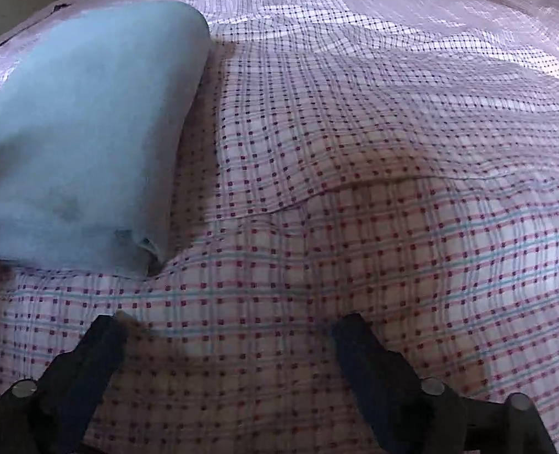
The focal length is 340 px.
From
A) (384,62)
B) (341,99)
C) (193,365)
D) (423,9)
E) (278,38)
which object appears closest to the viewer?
(193,365)

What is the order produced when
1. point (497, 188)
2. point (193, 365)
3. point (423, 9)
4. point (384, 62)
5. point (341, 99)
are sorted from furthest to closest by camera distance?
1. point (423, 9)
2. point (384, 62)
3. point (341, 99)
4. point (497, 188)
5. point (193, 365)

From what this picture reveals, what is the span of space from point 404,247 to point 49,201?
13.1cm

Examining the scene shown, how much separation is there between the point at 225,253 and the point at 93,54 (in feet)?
0.47

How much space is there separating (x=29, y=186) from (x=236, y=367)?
10.5 centimetres

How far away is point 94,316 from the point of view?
107mm

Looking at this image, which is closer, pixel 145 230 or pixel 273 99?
pixel 145 230

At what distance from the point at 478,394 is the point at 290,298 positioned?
79 millimetres

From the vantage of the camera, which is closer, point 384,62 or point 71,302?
point 71,302

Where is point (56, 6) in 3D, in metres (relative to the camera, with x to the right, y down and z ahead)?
(-0.710, -0.755, 0.771)

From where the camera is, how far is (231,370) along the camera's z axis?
103 mm

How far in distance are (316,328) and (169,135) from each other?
0.09 m

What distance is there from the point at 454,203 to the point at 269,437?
10.7 cm

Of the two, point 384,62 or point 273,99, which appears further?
point 384,62

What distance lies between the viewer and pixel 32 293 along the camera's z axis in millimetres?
110

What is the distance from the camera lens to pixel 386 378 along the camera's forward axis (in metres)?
0.08

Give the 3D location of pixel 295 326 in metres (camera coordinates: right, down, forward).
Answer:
(0.006, 0.033, 0.112)

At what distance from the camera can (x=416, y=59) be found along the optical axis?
218 mm

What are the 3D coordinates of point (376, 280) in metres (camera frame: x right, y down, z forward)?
(0.035, 0.019, 0.117)

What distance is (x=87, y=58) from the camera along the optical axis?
0.15m

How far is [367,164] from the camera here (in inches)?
5.20

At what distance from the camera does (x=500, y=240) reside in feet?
0.37

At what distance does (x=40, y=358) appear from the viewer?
9.6 centimetres
